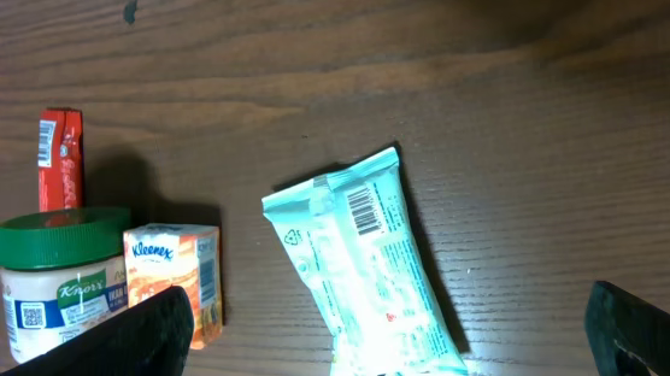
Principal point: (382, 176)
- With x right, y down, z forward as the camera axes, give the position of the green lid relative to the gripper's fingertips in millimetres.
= -181, 0, 127
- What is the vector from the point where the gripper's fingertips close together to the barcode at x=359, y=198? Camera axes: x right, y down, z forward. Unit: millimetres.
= -12, -23, 118
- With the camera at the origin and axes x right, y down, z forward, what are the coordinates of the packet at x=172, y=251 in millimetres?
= -124, 44, 230
